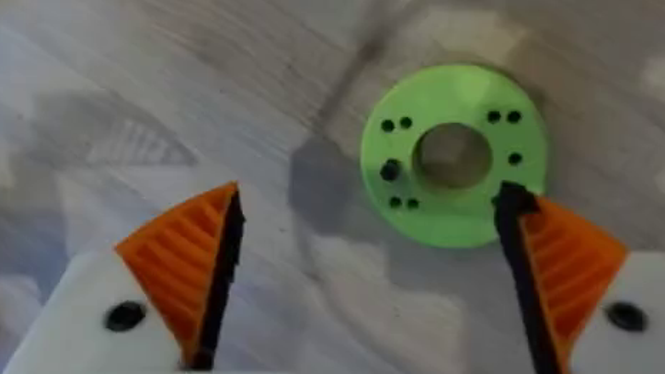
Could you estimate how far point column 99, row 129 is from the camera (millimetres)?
311
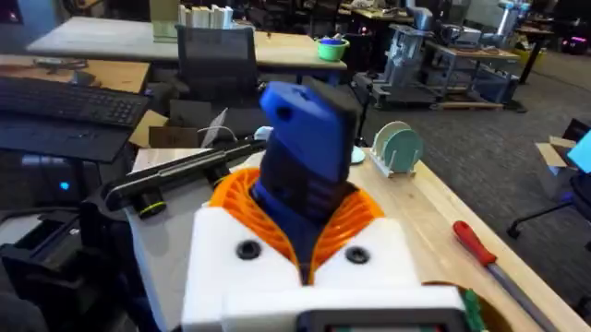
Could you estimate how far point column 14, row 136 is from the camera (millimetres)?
838
